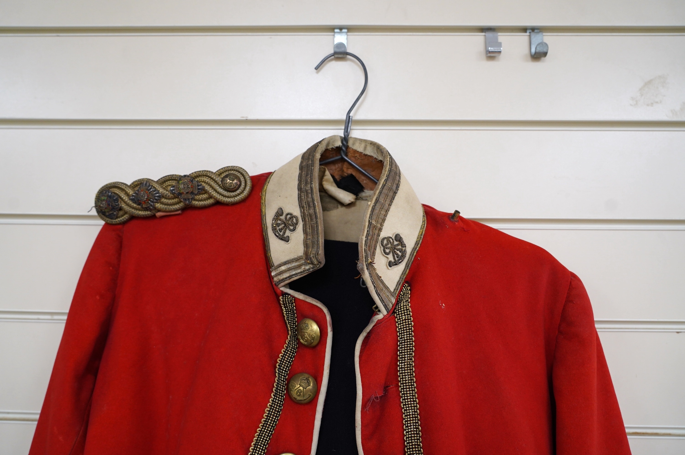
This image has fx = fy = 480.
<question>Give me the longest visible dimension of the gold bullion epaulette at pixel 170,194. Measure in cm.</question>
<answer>I'd say 14.2cm.</answer>
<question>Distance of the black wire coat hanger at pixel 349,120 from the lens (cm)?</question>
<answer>It's 48.4cm away.</answer>
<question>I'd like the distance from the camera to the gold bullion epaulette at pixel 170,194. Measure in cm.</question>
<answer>Roughly 43.1cm from the viewpoint.</answer>
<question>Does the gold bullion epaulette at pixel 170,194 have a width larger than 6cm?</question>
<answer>No</answer>
